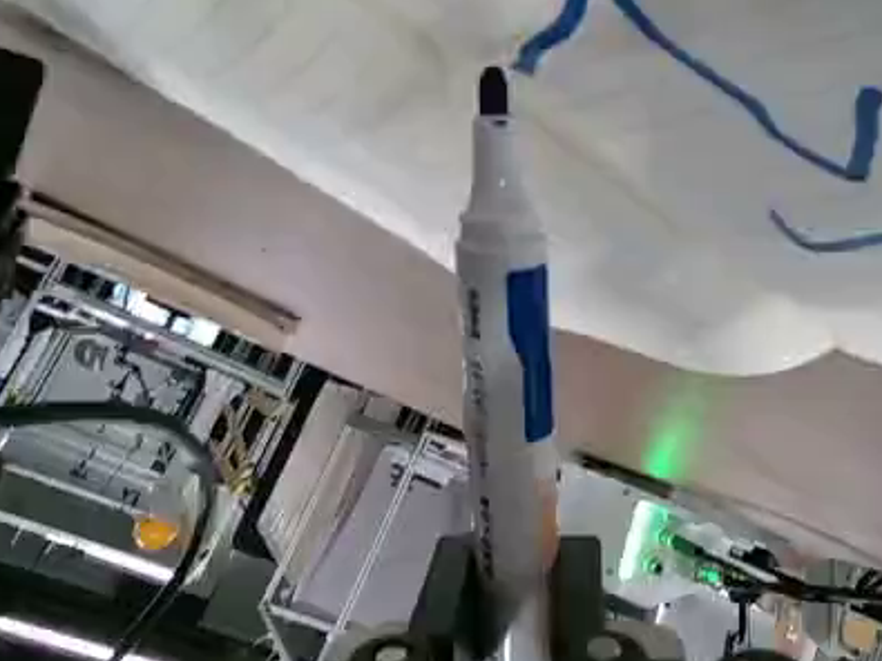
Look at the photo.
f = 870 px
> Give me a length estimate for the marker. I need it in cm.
8.3
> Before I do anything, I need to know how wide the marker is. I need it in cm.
1.2
